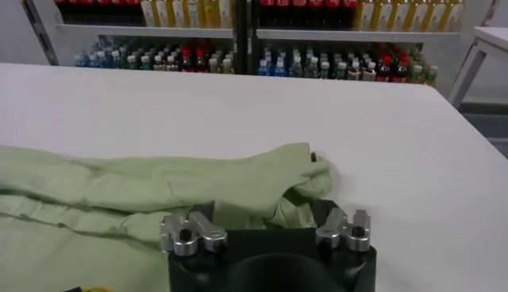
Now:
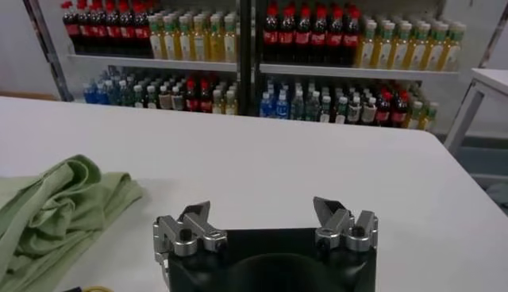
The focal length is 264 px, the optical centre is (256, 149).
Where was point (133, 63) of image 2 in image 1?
[125, 31]
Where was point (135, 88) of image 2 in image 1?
[129, 59]
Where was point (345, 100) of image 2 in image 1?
[344, 65]
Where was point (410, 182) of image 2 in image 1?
[411, 130]
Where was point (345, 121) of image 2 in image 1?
hidden
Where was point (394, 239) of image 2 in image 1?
[395, 179]
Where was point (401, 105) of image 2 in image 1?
[400, 70]
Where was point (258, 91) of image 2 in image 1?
[255, 59]
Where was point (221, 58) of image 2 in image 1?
[216, 24]
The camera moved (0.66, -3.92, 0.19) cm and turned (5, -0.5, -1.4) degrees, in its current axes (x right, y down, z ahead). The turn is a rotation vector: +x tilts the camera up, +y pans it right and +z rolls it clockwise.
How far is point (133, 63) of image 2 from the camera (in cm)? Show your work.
In image 1: (125, 31)
Lens distortion: small
Corrected for the turn = (125, 31) rotated by (-5, 0.5, 1.4) degrees = (135, 55)
Parallax in y = 55 − 63 = -8 px, too small to triangulate
Depth by eye ≈ 129.2 cm
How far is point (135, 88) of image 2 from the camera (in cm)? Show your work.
In image 1: (129, 59)
Lens distortion: small
Corrected for the turn = (129, 59) rotated by (-5, 0.5, 1.4) degrees = (137, 81)
Parallax in y = 81 − 88 = -7 px, too small to triangulate
Depth by eye ≈ 138.4 cm
